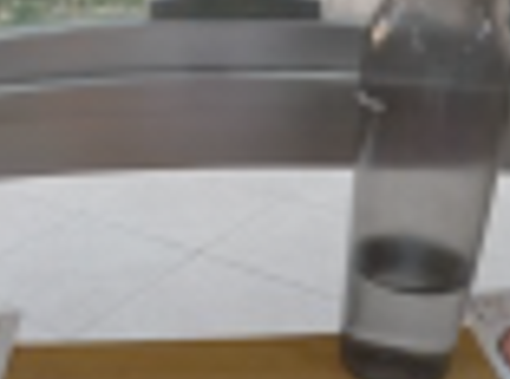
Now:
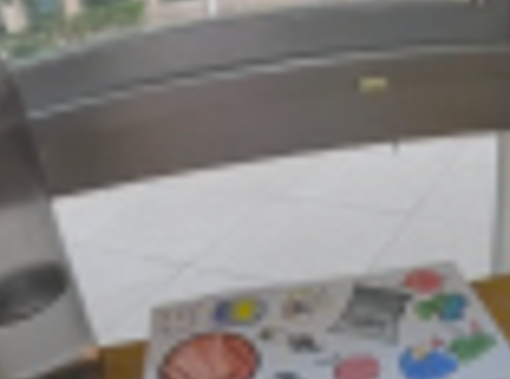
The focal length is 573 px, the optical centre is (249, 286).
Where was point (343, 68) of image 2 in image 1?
out of view
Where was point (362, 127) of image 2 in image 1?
out of view
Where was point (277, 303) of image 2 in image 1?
out of view
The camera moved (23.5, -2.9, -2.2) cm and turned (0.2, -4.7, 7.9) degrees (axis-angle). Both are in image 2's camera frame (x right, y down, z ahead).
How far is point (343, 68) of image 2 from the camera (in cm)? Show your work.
Match in image 1: out of view, so can't triangulate
Estimated depth: about 33.6 cm
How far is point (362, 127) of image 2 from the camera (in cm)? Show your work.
Match in image 1: out of view, so can't triangulate
Estimated depth: about 36.9 cm
